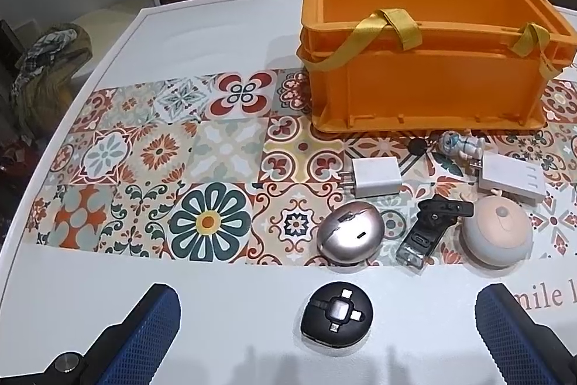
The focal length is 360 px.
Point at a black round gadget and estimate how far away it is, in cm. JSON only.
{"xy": [336, 317], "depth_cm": 27.1}
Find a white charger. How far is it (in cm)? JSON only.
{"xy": [375, 176], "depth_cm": 35.2}
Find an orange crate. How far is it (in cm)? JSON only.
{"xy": [463, 78], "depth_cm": 34.9}
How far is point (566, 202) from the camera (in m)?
0.346
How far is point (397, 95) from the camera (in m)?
0.376
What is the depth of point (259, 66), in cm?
50.7
